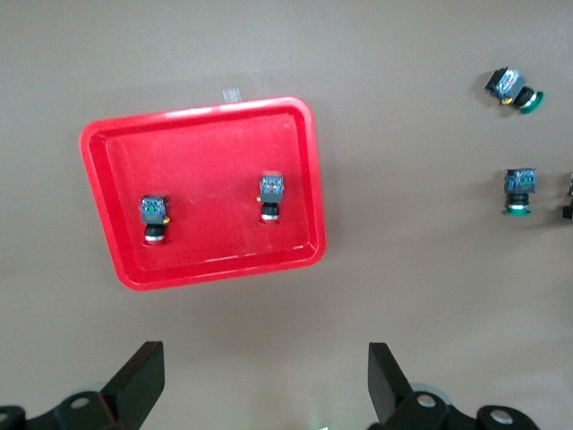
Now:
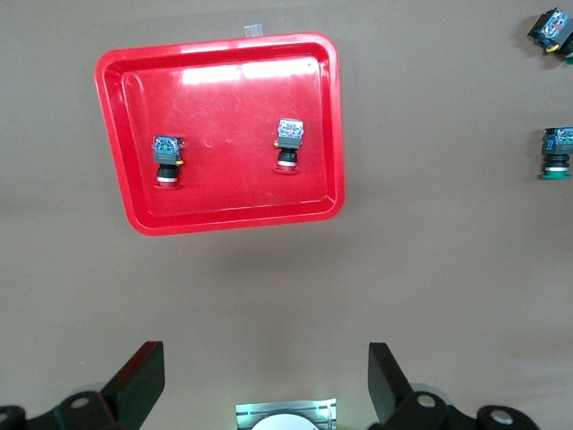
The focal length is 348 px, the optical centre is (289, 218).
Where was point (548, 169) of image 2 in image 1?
[511, 207]
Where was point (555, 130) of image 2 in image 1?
[514, 172]
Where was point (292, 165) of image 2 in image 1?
[274, 218]
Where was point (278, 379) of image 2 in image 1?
[272, 414]
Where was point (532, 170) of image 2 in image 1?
[497, 207]
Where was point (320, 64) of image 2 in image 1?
[297, 124]
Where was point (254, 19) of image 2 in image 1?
[232, 84]
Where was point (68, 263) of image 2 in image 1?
[59, 321]
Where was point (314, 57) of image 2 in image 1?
[291, 117]
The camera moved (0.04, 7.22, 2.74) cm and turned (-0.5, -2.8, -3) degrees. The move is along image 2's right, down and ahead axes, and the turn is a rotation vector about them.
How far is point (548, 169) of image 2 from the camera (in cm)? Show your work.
Same point in image 1: (511, 207)
Lens distortion: small
Without the rotation = (511, 207) rotated by (0.5, 2.8, 3) degrees = (536, 216)
Parallax in y = 216 - 169 = 47 px
Pixels from centre = 216 - 218 = -2 px
Depth = (focal length * move down - pixels from centre * move ahead) / parallax = (348 * 7.22 - (-2) * 2.74) / 47 = (2512.56 - (-5.48)) / 47 = 2518.04 / 47 = 53.6 cm
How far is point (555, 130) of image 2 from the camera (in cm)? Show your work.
Same point in image 1: (514, 172)
Lens distortion: small
Without the rotation = (514, 172) rotated by (0.5, 2.8, 3) degrees = (541, 180)
Parallax in y = 180 - 130 = 50 px
Pixels from centre = 180 - 218 = -38 px
Depth = (focal length * move down - pixels from centre * move ahead) / parallax = (348 * 7.22 - (-38) * 2.74) / 50 = (2512.56 - (-104.12)) / 50 = 2616.68 / 50 = 52.3 cm
